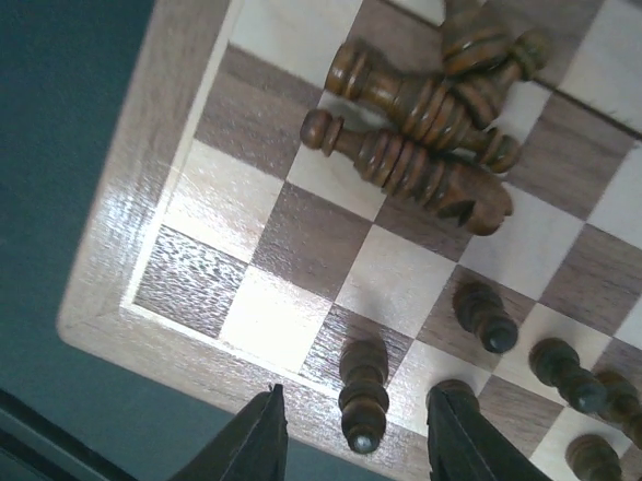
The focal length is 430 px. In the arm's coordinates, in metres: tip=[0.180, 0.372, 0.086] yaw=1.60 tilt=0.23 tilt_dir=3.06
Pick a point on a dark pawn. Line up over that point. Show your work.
Dark pawn: at (363, 401)
Where the gripper would land: (353, 327)
Error right in the picture ~ 0.002 m
Error up in the picture ~ -0.009 m
Picture right, in the arm's axes = (cos(yaw), sin(yaw)) = (cos(1.60), sin(1.60)) = (-0.029, 1.000)
Picture up, in the arm's axes = (-sin(yaw), cos(yaw)) = (-1.000, -0.029)
Move = error right * picture right + error up * picture up = 0.002 * (-0.029, 1.000) + (-0.009) * (-1.000, -0.029) = (0.009, 0.002) m
Target = tip + move = (0.180, 0.372) + (0.009, 0.002) = (0.189, 0.374) m
Length of the move = sqrt(0.009**2 + 0.002**2) = 0.009 m
Lined up before the move (within 0.02 m)? 0.009 < 0.02, so yes
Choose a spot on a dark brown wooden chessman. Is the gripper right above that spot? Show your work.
Dark brown wooden chessman: at (453, 188)
Where the gripper would land: (353, 327)
Error right in the picture ~ 0.027 m
Error up in the picture ~ 0.047 m
Picture right, in the arm's axes = (cos(yaw), sin(yaw)) = (cos(1.60), sin(1.60)) = (-0.029, 1.000)
Picture up, in the arm's axes = (-sin(yaw), cos(yaw)) = (-1.000, -0.029)
Move = error right * picture right + error up * picture up = 0.027 * (-0.029, 1.000) + 0.047 * (-1.000, -0.029) = (-0.048, 0.026) m
Target = tip + move = (0.180, 0.372) + (-0.048, 0.026) = (0.132, 0.398) m
Length of the move = sqrt((-0.048)**2 + 0.026**2) = 0.055 m
Lined up (within 0.02 m)? 0.055 >= 0.02, so no
